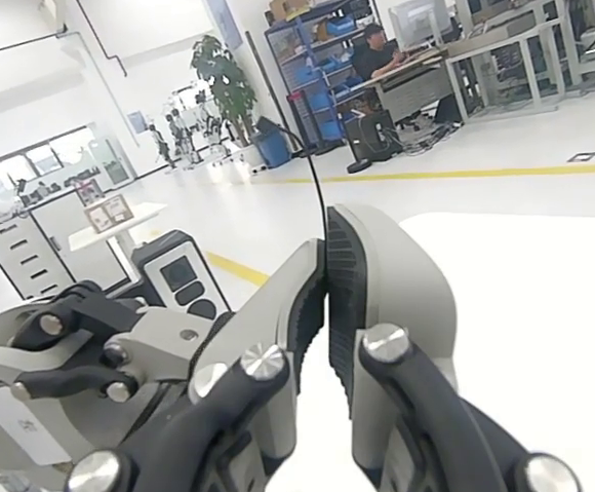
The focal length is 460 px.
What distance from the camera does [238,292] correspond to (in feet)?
8.990

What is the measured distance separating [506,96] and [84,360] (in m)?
4.569

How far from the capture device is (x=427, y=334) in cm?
9.6

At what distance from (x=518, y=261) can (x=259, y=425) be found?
514 mm

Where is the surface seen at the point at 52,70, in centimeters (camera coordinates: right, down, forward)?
(-340.5, -247.2, 655.6)

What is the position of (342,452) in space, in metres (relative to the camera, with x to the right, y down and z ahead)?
(0.039, 0.173, 0.387)

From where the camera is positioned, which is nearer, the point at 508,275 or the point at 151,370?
the point at 151,370

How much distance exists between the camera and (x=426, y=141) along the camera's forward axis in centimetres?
391.3

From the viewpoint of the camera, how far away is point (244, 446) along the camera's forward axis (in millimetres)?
82

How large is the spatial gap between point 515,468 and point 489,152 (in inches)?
132.87

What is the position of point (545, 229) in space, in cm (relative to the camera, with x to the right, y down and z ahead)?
(31.5, -2.1, 55.7)

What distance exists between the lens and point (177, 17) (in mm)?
6488

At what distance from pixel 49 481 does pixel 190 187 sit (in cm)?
589.1

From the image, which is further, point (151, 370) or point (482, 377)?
point (482, 377)

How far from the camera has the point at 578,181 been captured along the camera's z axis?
2200mm

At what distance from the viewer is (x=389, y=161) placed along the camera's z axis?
396.9 cm

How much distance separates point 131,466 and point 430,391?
0.049m

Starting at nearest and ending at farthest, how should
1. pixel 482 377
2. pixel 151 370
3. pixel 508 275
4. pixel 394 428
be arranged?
pixel 394 428 → pixel 151 370 → pixel 482 377 → pixel 508 275

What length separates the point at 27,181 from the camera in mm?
6277

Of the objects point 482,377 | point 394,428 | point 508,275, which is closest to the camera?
point 394,428

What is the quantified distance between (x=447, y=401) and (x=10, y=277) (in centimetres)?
383.1

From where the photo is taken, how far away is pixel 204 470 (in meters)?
0.073
